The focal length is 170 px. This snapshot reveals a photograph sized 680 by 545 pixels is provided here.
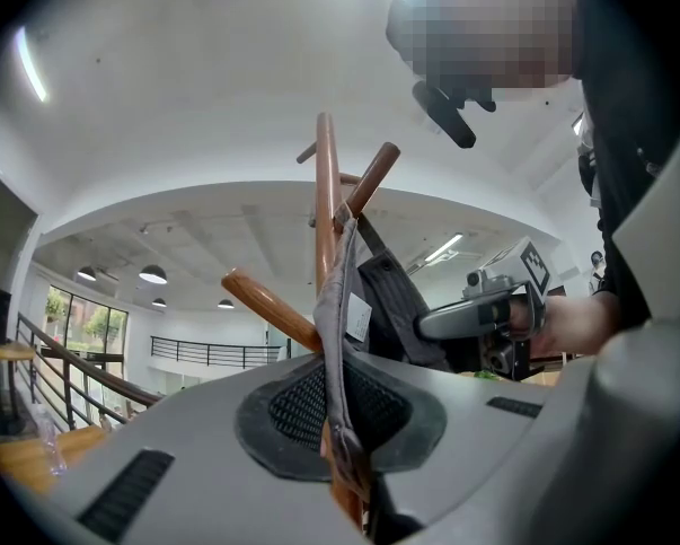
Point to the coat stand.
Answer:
[327,194]

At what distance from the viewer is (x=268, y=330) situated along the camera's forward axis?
19.861ft

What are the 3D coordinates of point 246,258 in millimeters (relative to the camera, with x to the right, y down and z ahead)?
(-2769, -392, 4656)

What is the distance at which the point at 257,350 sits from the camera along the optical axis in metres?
5.664

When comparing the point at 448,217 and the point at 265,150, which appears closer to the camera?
the point at 265,150

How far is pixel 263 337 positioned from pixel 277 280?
2.275m

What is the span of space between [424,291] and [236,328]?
731.4 centimetres

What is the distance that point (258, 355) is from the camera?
5.628 m

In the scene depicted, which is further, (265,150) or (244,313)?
(244,313)

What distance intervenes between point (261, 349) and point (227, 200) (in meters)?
6.159

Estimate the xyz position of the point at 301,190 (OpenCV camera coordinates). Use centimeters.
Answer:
(-25.7, -55.3, 105.8)

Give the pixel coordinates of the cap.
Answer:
[389, 300]

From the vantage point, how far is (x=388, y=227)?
342.1 cm

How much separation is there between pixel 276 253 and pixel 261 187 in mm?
3804

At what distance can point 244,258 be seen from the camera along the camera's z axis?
463.9cm

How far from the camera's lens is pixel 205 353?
5124 millimetres

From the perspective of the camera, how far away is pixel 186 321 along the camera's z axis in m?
5.177

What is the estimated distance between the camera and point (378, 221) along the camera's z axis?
323.6 centimetres

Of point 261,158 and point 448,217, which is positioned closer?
point 261,158
